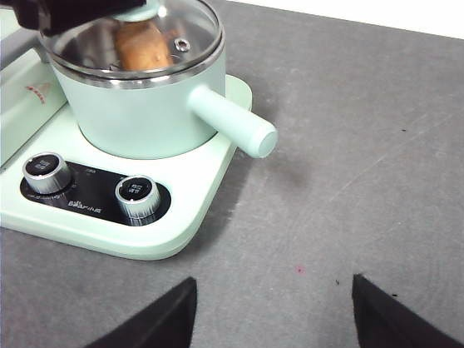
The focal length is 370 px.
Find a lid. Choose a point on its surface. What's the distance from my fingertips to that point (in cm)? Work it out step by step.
Where the fingertips would meet: pixel (275, 288), depth ≈ 12.3 cm
Lid: pixel (161, 37), depth ≈ 34.8 cm
Ahead = object depth - fingertip depth = 34.8 - 12.3 = 22.5 cm
Right of the fingertips ≈ -10.3 cm
Down from the fingertips ≈ -17.8 cm
Total distance = √(ahead² + right² + down²) = √(22.5² + (-10.3)² + (-17.8)²) = 30.5 cm
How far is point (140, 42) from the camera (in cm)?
33.6
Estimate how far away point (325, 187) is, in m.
0.430
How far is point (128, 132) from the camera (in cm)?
33.7
